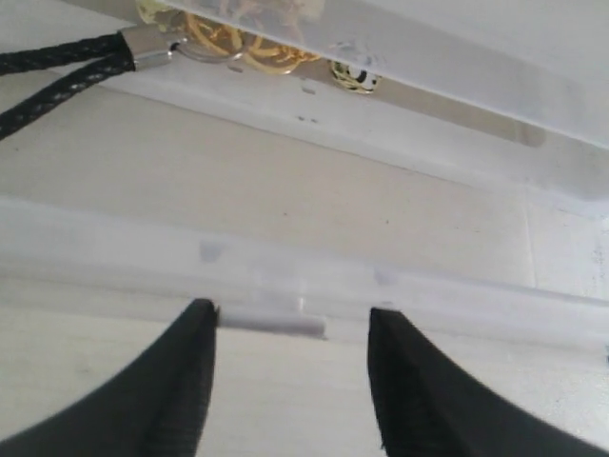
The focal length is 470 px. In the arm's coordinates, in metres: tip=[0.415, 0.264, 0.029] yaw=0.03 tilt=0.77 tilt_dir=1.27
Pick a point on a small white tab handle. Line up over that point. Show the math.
Small white tab handle: pixel (271, 325)
Where the gripper would land: (261, 345)
Error right in the picture ≈ 0.003 m
Error up in the picture ≈ 0.006 m
Picture right, in the arm's axes = (cos(yaw), sin(yaw)) = (cos(0.03), sin(0.03)) = (1.000, 0.030)
Picture up, in the arm's axes = (-sin(yaw), cos(yaw)) = (-0.030, 1.000)
Move = error right · picture right + error up · picture up = 0.003 · (1.000, 0.030) + 0.006 · (-0.030, 1.000) = (0.003, 0.006) m
New position = tip + move = (0.415, 0.264) + (0.003, 0.006) = (0.418, 0.270) m
Distance to move = √(0.003² + 0.006²) = 0.007 m
Already lined up (within 0.02 m)? 0.007 < 0.02, so yes
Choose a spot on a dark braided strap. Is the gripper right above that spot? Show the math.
Dark braided strap: pixel (74, 84)
Where the gripper would land: (261, 345)
Error right in the picture ≈ -0.069 m
Error up in the picture ≈ 0.080 m
Picture right, in the arm's axes = (cos(yaw), sin(yaw)) = (cos(0.03), sin(0.03)) = (1.000, 0.030)
Picture up, in the arm's axes = (-sin(yaw), cos(yaw)) = (-0.030, 1.000)
Move = error right · picture right + error up · picture up = -0.069 · (1.000, 0.030) + 0.080 · (-0.030, 1.000) = (-0.071, 0.078) m
New position = tip + move = (0.415, 0.264) + (-0.071, 0.078) = (0.344, 0.342) m
Distance to move = √((-0.071)² + 0.078²) = 0.105 m
Lined up (within 0.02 m)? 0.105 ≥ 0.02, so no
